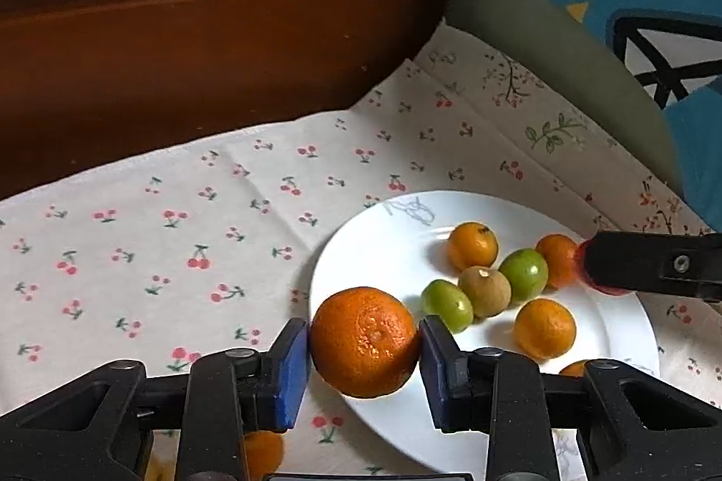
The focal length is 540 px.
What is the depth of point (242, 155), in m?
0.366
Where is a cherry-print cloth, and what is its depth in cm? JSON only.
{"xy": [80, 265], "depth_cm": 26.8}
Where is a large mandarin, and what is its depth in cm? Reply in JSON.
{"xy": [364, 339], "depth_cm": 13.8}
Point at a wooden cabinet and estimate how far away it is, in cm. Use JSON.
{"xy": [138, 44], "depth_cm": 32.8}
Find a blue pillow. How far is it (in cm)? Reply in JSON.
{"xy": [689, 29], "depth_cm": 26.6}
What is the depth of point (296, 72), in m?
0.412
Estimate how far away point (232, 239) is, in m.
0.310
